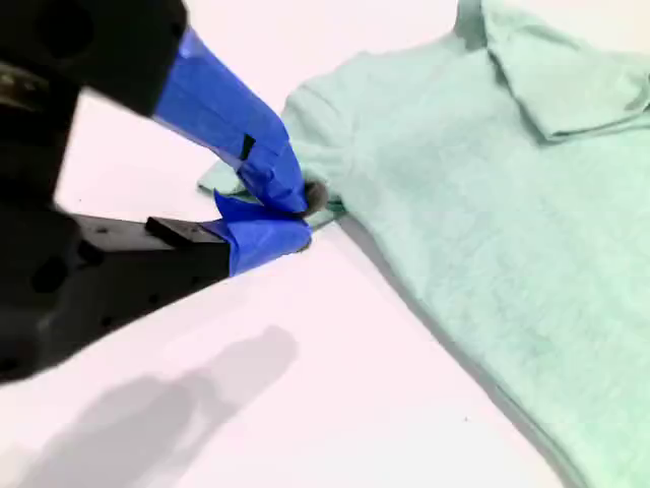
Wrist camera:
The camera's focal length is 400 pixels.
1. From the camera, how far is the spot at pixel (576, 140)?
About 0.251 m
